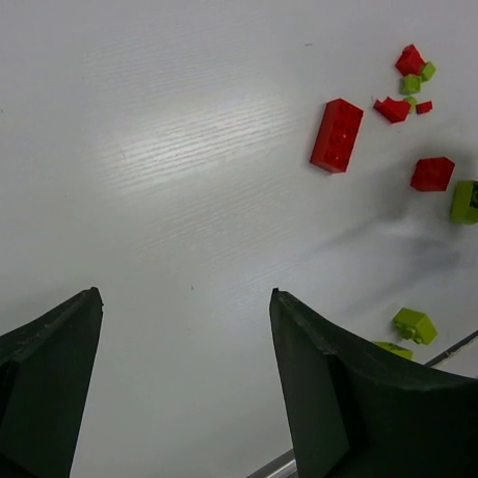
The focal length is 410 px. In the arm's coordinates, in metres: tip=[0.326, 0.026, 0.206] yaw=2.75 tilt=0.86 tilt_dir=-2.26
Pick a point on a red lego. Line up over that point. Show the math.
Red lego: pixel (340, 124)
Where the gripper would land: (115, 258)
Offset right in the picture: about 0.210 m
Offset up in the picture: about 0.122 m
Picture right, in the arm's axes = (cos(yaw), sin(yaw)) = (cos(2.75), sin(2.75)) = (-0.924, 0.382)
Picture up, in the arm's axes = (-sin(yaw), cos(yaw)) = (-0.382, -0.924)
Move = offset right * picture right + offset up * picture up = 0.210 * (-0.924, 0.382) + 0.122 * (-0.382, -0.924) = (-0.241, -0.033) m
New position = tip + move = (0.326, 0.026) + (-0.241, -0.033) = (0.085, -0.007) m
Distance to move = sqrt((-0.241)^2 + (-0.033)^2) = 0.243 m
Lined up to begin with (within 0.02 m)? 0.243 >= 0.02, so no
